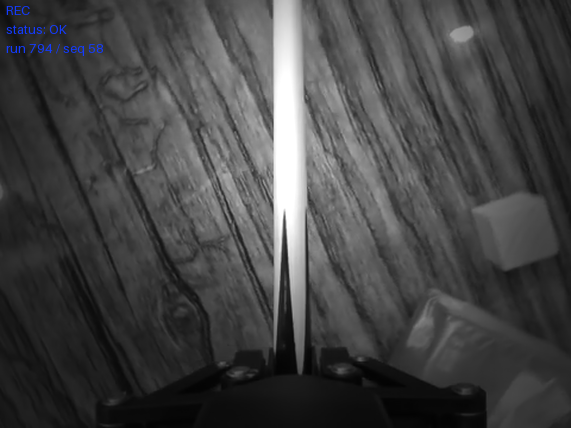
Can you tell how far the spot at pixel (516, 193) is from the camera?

305 millimeters.

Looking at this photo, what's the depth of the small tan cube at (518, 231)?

278 millimeters.

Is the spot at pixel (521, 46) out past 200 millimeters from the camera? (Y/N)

Y.

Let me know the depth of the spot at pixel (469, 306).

289 millimeters.

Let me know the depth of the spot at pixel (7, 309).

320 millimeters.

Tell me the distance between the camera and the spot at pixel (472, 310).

285 millimeters.

